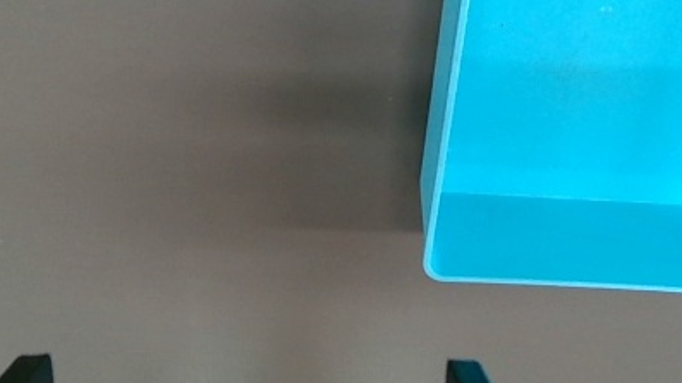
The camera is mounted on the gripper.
<question>How far do the fingertips need to slide left or right to match up with the blue box @ (636, 114)?</question>
<answer>right 26.1 centimeters</answer>
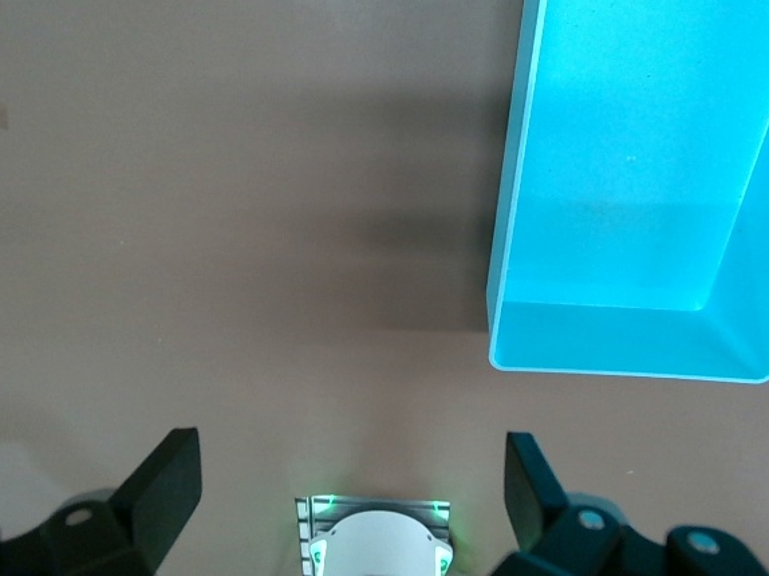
<question>How far do the fingertips need to slide left or right to match up with the blue box @ (654, 241)?</question>
<answer>right 26.1 centimeters</answer>
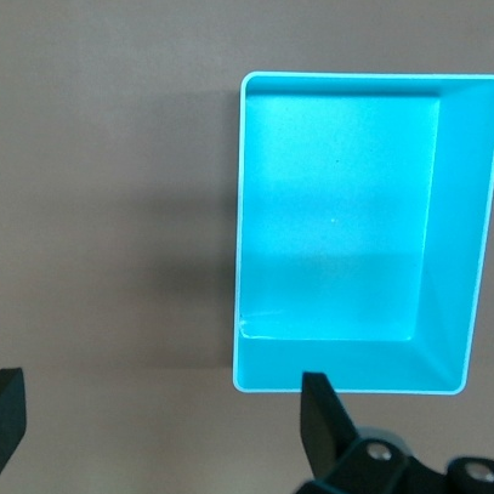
<question>How far do the fingertips need to slide left or right to match up with the blue box @ (367, 169)?</question>
<answer>right 20.7 centimeters</answer>
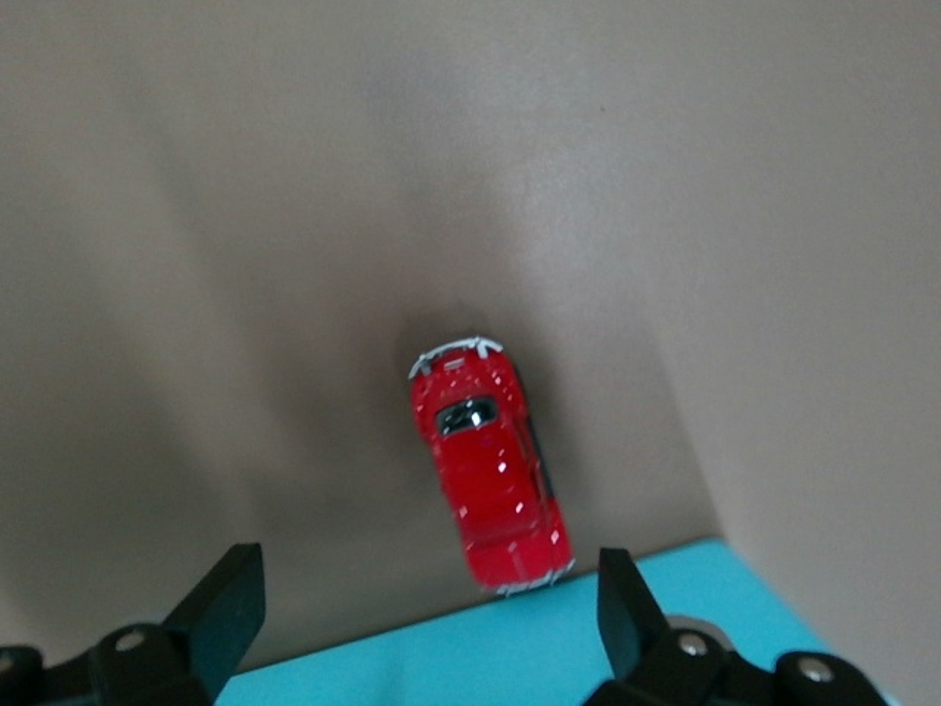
<question>How far do the fingertips need to slide left or right to match up with the car @ (468, 400)?</question>
<answer>right 0.9 centimeters</answer>
